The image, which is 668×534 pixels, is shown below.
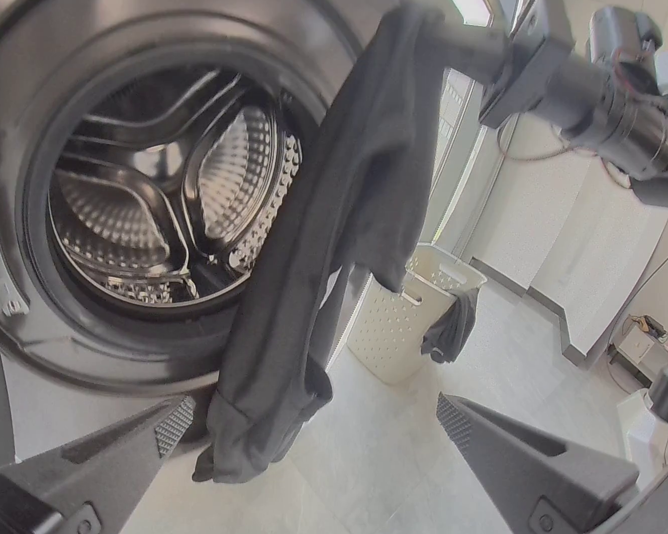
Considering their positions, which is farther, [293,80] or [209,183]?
[209,183]

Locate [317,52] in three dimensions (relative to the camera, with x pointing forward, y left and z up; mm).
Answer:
(193, 11, 192)

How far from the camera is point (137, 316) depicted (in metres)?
0.258

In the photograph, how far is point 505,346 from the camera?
121.4cm

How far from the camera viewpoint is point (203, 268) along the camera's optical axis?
50.9 centimetres

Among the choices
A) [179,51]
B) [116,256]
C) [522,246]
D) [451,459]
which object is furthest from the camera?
[522,246]

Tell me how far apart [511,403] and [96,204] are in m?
1.342

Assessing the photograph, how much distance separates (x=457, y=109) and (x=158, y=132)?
6.372 feet

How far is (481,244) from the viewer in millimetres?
2264

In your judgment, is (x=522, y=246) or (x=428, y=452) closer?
(x=428, y=452)

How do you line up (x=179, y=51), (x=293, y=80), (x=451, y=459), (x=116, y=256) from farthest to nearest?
(x=451, y=459) > (x=116, y=256) > (x=293, y=80) > (x=179, y=51)

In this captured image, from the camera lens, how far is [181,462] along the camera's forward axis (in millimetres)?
358

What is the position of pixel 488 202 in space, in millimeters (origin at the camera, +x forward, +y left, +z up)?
(2133, -1383, 568)

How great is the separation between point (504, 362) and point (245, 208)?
126.1 cm

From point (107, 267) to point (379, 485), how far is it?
705 mm

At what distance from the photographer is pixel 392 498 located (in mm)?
419

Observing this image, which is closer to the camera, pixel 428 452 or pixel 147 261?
pixel 147 261

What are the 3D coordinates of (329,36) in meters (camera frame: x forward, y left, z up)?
(0.188, -0.001, 0.207)

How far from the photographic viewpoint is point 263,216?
1.807 feet

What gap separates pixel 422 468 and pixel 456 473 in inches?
3.89

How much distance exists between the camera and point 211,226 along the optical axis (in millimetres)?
530

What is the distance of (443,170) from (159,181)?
1.906 meters

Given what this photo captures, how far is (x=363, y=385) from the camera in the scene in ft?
2.306
